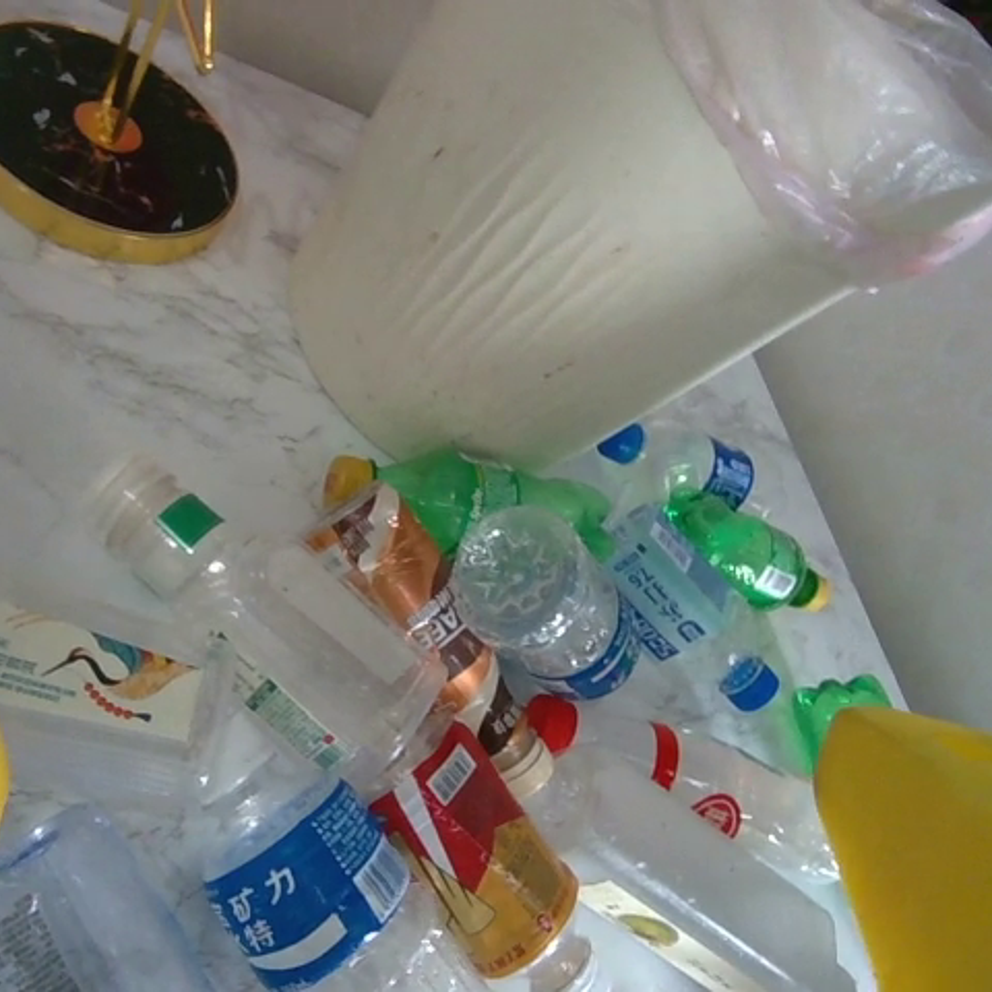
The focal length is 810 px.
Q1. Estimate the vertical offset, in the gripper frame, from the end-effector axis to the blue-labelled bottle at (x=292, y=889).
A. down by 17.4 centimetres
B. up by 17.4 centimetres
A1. A. down by 17.4 centimetres

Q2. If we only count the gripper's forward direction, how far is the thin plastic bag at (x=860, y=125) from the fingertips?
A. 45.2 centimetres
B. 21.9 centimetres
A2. B. 21.9 centimetres

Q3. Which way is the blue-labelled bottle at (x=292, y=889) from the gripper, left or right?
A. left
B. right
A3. A. left

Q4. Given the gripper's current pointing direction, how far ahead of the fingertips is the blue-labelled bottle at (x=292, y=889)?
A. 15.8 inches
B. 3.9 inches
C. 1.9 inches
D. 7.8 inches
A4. B. 3.9 inches

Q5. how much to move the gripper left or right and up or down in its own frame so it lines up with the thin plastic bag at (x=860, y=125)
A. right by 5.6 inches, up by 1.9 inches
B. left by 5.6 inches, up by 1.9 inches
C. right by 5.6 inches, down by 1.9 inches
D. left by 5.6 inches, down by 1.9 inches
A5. A. right by 5.6 inches, up by 1.9 inches

